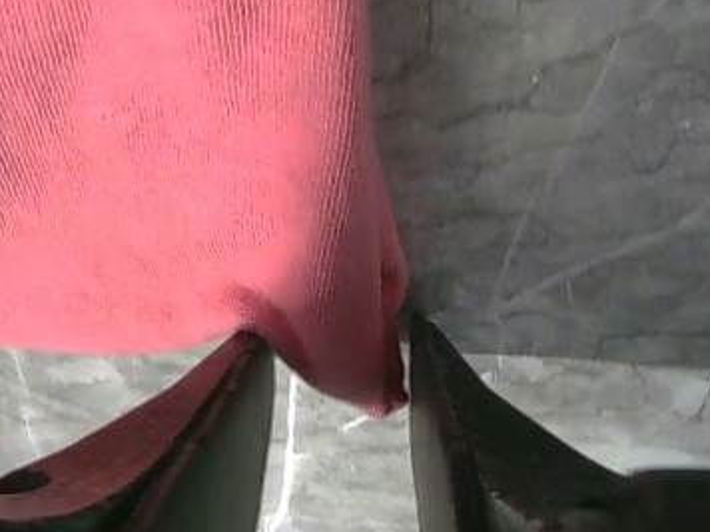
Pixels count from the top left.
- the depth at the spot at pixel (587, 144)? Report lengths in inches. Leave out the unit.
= 4.4
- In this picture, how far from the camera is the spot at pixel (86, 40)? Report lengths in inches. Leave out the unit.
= 4.2
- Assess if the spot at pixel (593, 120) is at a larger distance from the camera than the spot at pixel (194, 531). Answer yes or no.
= Yes
